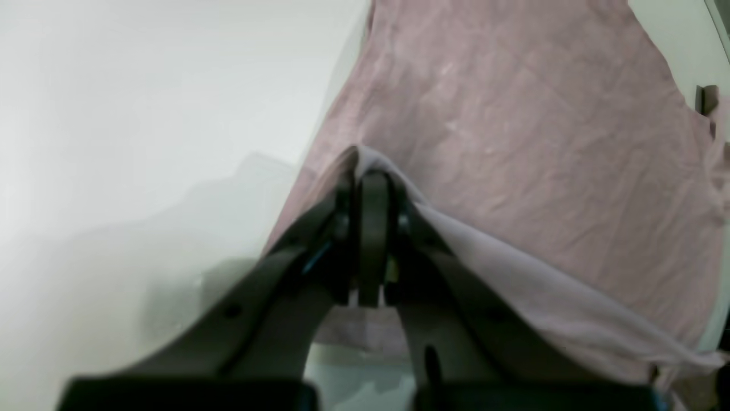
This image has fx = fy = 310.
Question: camera to the spot at pixel (318,229) longer than camera to the spot at pixel (328,27)? Return a boolean.
Answer: false

Question: Given the spot at pixel (104,166) and the spot at pixel (489,64), return the one closer to the camera.
Answer: spot at pixel (104,166)

Question: What is the distance between the camera and the spot at pixel (136,256), in centimetres? Number only.
Answer: 13.2

Question: If you measured from the camera, would the spot at pixel (622,267) or the spot at pixel (385,47) be closer?
Answer: spot at pixel (385,47)

Question: How far apart are the spot at pixel (622,267) and the spot at pixel (328,27) in real space, point to point, in centimetres? Number only.
Answer: 30.7

Question: how far apart the spot at pixel (136,256) and the spot at pixel (318,229)
[centimetres] Number only.
Answer: 9.7

